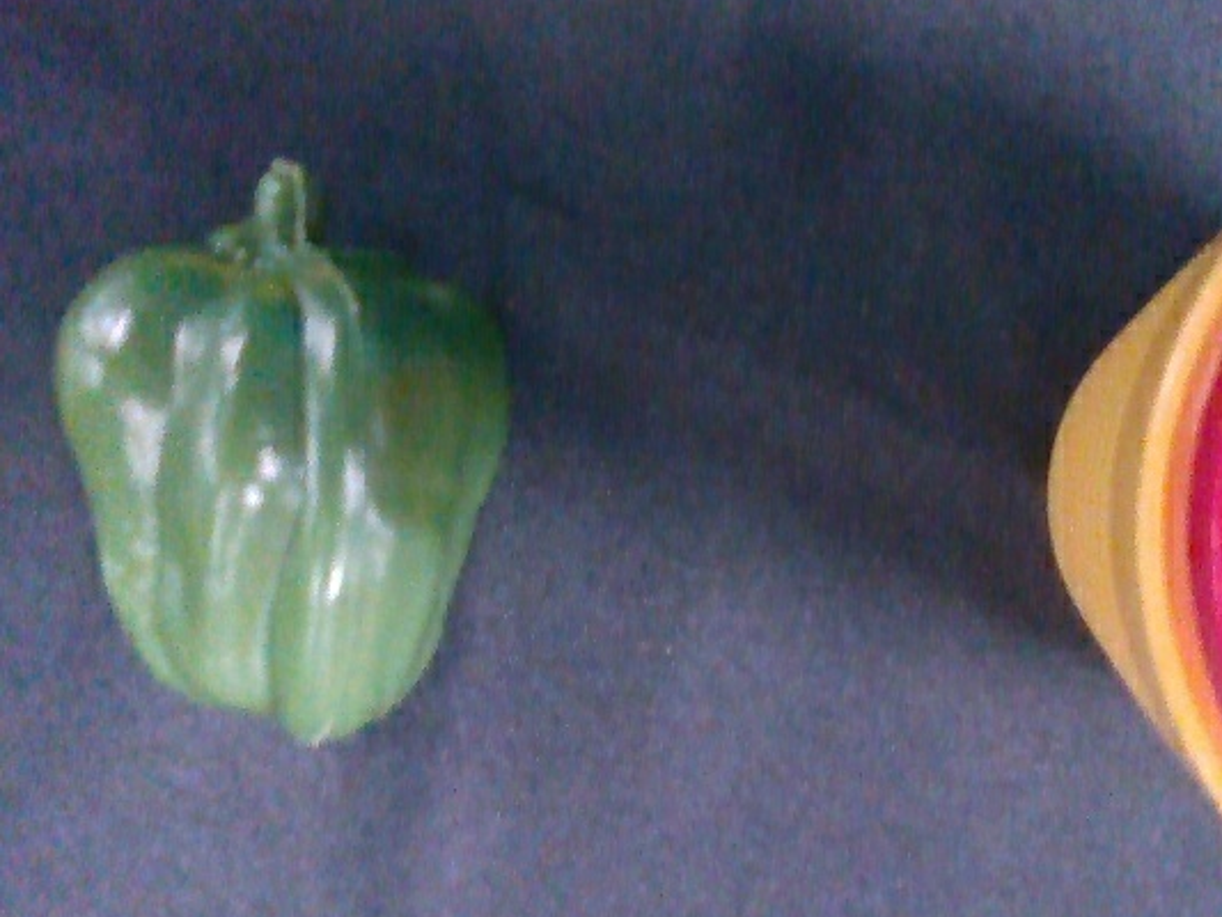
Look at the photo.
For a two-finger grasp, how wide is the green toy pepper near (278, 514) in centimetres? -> 5.2
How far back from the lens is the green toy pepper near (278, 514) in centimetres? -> 14.9
